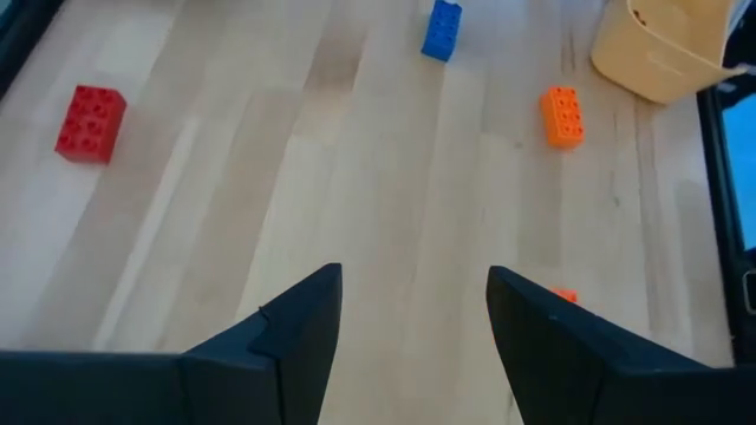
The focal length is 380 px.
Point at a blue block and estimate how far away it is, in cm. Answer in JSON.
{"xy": [440, 43], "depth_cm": 41.5}
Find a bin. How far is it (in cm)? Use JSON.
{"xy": [657, 53], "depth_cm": 39.6}
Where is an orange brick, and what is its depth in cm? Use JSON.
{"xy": [560, 106], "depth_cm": 41.1}
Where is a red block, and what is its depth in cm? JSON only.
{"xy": [88, 136], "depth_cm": 31.2}
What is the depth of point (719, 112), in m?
0.477
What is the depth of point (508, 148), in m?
0.406
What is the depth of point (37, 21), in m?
0.348
